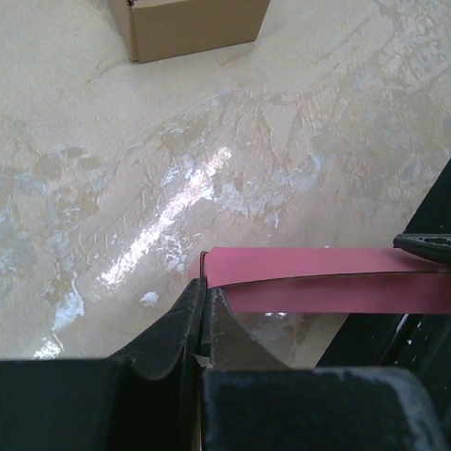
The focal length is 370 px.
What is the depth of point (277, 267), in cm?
14.7
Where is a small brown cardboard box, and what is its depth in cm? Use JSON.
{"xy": [159, 28], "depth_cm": 23.0}
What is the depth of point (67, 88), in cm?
24.6
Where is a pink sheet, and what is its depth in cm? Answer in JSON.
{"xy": [263, 279], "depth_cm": 14.2}
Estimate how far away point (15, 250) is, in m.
0.219
